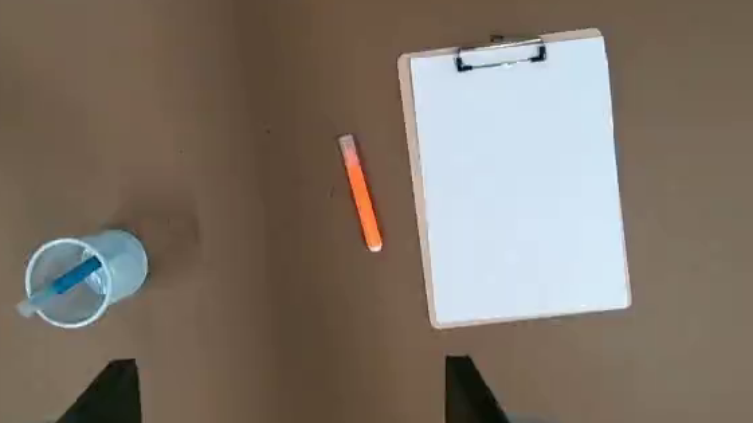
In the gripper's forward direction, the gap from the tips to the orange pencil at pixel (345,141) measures 438 mm.
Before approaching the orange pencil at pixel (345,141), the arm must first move 30 mm to the right and 45 mm up.
